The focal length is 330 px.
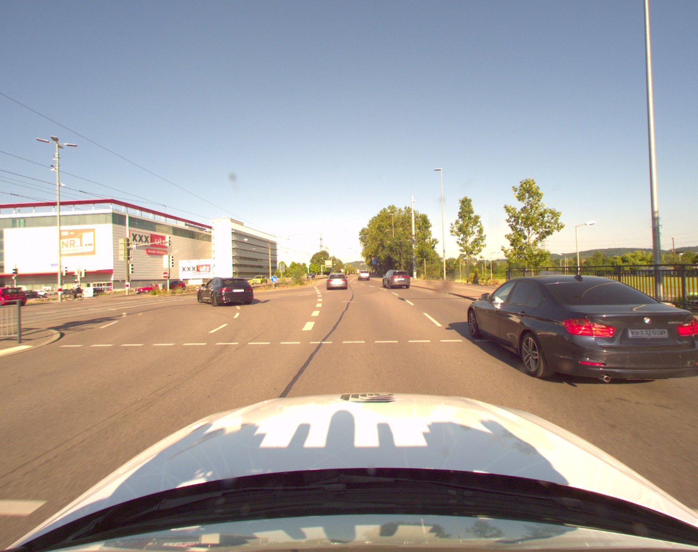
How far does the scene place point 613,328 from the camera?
3.34 metres

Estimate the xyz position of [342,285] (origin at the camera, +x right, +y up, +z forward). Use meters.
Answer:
(-0.43, -0.75, 27.37)

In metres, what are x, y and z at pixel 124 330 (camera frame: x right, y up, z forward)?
(-6.63, -1.59, 10.04)

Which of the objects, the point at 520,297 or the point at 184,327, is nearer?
the point at 520,297

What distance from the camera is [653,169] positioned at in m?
10.1

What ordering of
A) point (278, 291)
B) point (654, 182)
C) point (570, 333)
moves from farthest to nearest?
point (278, 291)
point (654, 182)
point (570, 333)

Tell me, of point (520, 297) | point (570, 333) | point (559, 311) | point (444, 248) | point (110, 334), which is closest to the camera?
point (570, 333)

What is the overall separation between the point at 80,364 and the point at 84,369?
40cm

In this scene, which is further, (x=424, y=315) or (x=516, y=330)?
(x=424, y=315)

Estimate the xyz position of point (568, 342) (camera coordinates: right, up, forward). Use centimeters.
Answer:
(256, -76, 369)

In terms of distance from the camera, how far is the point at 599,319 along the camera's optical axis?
11.4ft

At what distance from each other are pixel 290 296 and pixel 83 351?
14.9 m

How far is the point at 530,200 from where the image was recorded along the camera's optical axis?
806 inches

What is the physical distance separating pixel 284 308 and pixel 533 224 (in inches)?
683

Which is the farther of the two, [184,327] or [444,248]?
[444,248]

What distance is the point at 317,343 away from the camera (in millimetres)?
7078

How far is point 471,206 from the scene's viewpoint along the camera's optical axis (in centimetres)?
3173

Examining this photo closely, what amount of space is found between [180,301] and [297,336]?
1535 cm

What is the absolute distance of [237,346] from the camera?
7183mm

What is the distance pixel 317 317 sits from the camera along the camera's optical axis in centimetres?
1130

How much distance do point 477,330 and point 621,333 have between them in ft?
12.3

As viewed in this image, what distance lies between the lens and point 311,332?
8.53 m

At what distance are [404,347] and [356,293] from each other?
16993 mm
